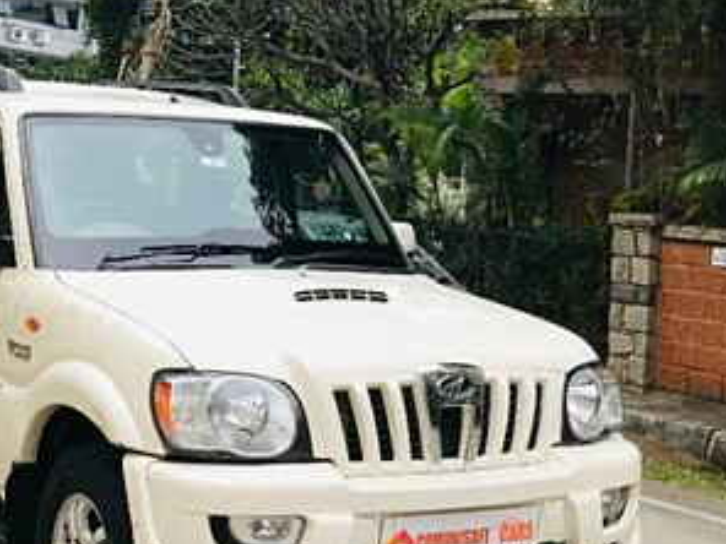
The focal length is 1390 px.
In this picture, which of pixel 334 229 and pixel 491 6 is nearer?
pixel 334 229

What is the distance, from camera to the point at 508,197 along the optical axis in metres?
13.2

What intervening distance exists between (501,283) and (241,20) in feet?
17.2

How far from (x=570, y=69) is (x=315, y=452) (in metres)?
10.8

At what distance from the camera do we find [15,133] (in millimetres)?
5058

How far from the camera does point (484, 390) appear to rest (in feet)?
13.6

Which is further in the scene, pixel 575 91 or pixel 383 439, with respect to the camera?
pixel 575 91

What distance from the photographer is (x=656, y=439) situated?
31.0 ft

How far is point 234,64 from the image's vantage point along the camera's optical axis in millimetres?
17715

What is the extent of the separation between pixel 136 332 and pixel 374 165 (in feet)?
32.8

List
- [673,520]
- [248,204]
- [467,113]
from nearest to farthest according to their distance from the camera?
[248,204]
[673,520]
[467,113]

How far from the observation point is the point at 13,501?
15.0 ft

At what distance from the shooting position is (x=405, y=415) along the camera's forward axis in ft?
13.1

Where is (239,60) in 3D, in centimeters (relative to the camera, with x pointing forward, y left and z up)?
(1764, 158, 272)

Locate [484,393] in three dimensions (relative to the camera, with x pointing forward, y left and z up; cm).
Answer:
(415, -35, -35)

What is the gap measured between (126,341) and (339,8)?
36.3 feet

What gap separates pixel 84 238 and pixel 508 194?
8746 millimetres

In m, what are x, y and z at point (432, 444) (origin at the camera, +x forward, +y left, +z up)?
(4.02, -0.20, -0.49)

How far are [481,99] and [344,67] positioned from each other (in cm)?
178

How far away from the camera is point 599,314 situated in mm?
11566

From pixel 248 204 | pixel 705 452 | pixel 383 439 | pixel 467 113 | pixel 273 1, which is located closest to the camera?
pixel 383 439

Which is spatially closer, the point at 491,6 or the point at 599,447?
the point at 599,447

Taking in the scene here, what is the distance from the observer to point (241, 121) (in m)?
5.52
